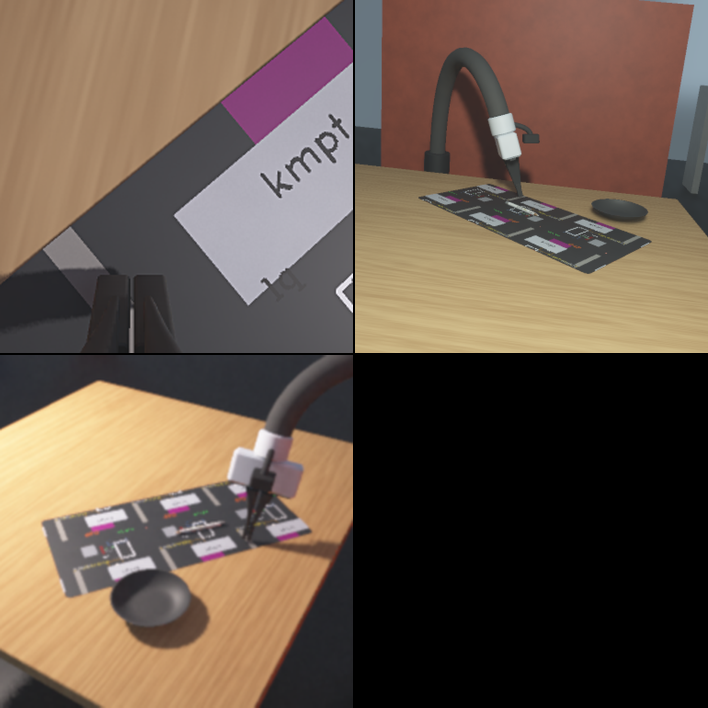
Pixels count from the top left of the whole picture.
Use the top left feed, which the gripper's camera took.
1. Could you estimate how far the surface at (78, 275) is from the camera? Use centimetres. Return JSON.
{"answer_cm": 14.1}
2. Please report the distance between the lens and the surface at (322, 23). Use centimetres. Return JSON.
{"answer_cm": 16.8}
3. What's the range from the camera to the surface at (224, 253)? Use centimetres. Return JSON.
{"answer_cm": 15.2}
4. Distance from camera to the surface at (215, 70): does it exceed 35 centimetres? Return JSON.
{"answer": false}
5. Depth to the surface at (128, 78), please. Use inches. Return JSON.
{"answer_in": 6.0}
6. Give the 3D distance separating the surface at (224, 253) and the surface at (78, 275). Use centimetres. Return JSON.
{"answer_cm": 4.6}
